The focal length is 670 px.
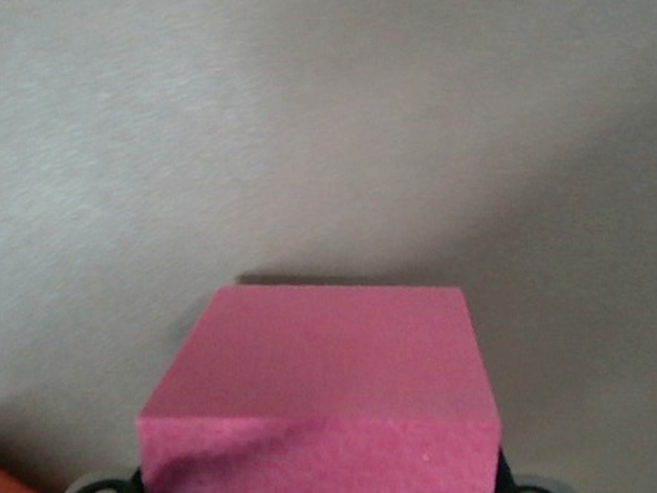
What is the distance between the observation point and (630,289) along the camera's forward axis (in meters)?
0.170

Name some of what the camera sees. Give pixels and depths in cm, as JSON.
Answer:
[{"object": "red block", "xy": [322, 447], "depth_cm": 11.6}]

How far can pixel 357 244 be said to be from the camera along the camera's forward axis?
17.1 centimetres

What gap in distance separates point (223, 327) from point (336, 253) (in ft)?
0.126

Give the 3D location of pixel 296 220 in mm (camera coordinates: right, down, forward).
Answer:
(-8, -7, 170)

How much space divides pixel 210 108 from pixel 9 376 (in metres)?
0.090

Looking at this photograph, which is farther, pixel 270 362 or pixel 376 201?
pixel 376 201

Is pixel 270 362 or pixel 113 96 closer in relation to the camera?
pixel 270 362

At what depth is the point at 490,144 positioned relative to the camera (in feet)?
0.531

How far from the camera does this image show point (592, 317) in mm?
173

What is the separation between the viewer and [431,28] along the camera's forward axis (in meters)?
0.155

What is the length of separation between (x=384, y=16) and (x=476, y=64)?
0.081 ft

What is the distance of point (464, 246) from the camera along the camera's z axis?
16.9 centimetres

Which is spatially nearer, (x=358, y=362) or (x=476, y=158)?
(x=358, y=362)

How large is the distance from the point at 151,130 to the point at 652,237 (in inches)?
5.08

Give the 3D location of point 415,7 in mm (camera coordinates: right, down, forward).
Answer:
(21, -56, 154)

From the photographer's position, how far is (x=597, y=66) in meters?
0.156

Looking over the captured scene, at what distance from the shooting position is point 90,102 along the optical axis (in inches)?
6.47
